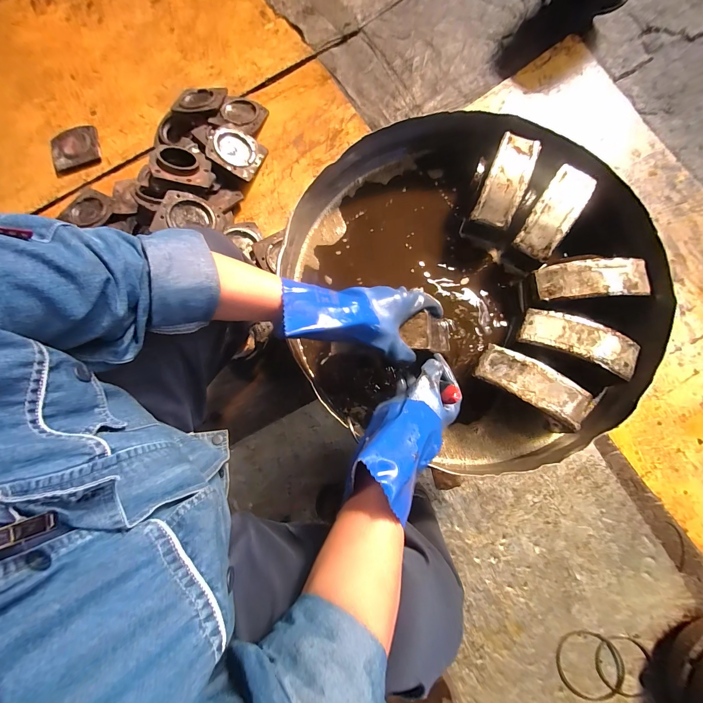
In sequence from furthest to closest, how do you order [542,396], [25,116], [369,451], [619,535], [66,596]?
1. [25,116]
2. [619,535]
3. [542,396]
4. [369,451]
5. [66,596]

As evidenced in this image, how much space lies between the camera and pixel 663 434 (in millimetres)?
828

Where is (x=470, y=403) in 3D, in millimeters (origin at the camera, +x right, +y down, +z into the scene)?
(202, 88, 523)

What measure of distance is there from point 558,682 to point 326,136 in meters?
1.709

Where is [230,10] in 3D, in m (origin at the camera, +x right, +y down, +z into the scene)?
(-0.552, -1.553, 1.402)

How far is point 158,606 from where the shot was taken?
0.178 m

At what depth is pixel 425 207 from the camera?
1.929ft

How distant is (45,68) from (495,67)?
185.9 cm

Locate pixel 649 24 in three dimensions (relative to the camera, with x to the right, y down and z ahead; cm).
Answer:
(110.5, -121.0, 114.0)

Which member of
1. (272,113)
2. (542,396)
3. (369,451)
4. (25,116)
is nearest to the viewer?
(369,451)

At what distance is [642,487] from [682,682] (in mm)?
380

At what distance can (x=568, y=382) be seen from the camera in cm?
44.5

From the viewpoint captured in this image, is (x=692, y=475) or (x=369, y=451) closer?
(x=369, y=451)

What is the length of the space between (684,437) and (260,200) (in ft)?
4.672

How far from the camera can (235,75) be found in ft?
3.861

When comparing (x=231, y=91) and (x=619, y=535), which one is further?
(x=231, y=91)

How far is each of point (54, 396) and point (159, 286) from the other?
0.124m

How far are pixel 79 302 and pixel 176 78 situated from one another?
1488mm

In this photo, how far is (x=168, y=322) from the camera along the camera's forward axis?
335 millimetres

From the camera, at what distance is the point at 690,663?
2.153 ft

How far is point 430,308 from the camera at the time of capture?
448 millimetres

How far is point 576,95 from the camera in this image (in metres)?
1.061

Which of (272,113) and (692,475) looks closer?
(692,475)
